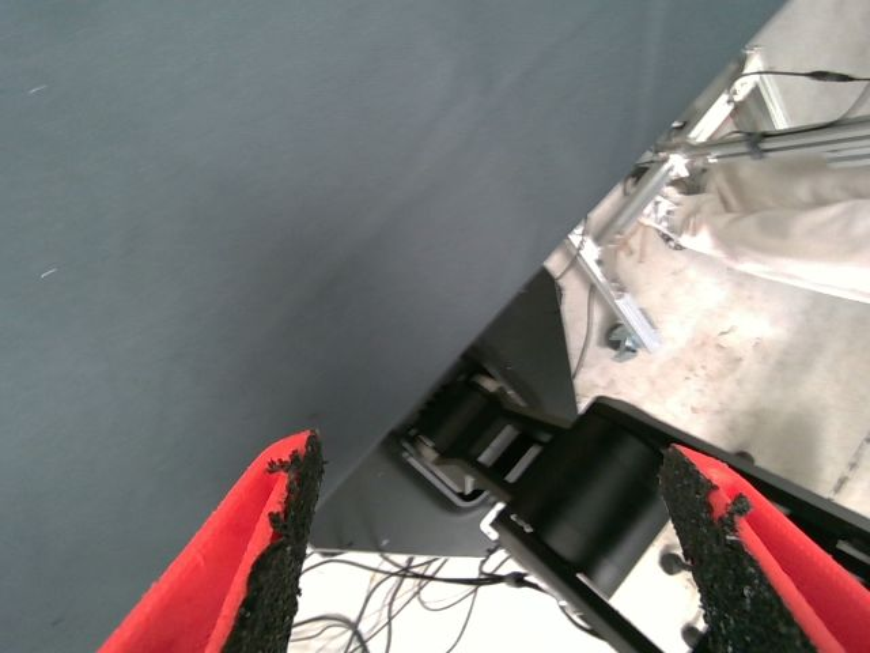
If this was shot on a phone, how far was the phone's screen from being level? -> approximately 26°
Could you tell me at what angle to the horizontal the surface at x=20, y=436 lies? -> approximately 0°
